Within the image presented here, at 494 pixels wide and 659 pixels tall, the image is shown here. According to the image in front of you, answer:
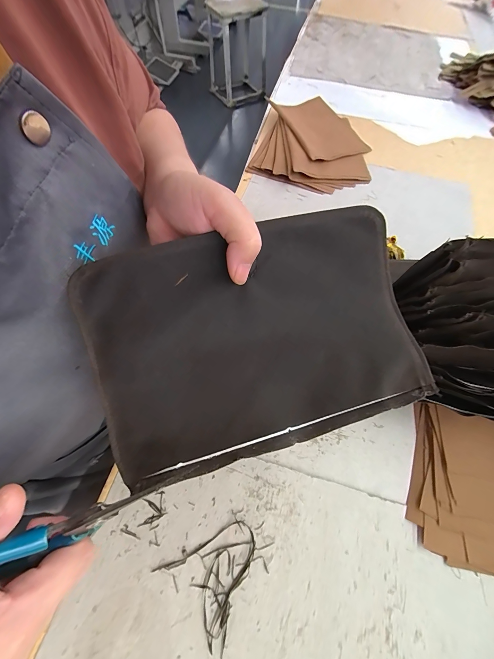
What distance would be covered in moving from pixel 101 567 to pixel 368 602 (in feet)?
0.739

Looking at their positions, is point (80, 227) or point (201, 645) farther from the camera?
point (201, 645)

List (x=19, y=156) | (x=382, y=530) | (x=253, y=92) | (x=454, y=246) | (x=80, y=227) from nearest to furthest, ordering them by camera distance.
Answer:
(x=19, y=156) < (x=80, y=227) < (x=454, y=246) < (x=382, y=530) < (x=253, y=92)

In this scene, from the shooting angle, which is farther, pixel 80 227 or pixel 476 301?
pixel 476 301

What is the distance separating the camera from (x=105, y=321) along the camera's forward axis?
0.172 meters

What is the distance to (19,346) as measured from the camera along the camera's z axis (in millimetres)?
170

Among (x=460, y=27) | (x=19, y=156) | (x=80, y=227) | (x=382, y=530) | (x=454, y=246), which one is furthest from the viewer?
(x=460, y=27)

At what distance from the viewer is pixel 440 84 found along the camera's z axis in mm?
623

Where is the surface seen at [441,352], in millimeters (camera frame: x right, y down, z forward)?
(168, 20, 226)

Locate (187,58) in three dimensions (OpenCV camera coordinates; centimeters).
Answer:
(-46.2, -212.0, 204.9)

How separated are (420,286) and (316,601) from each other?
276mm

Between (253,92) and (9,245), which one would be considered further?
(253,92)

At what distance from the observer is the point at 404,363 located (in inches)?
7.43

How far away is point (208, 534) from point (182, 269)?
231mm

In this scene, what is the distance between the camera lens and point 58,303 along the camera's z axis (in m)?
0.183

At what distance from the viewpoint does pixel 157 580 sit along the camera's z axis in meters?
0.217

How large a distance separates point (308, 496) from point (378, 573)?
8.0cm

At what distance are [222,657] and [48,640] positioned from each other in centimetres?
13.3

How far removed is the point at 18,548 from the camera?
13.0 centimetres

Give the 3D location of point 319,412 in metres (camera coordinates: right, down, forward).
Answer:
(0.048, 0.055, 0.173)

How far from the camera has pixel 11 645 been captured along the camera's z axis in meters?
0.129

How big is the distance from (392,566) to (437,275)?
253 millimetres

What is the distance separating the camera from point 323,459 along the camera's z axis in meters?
0.265
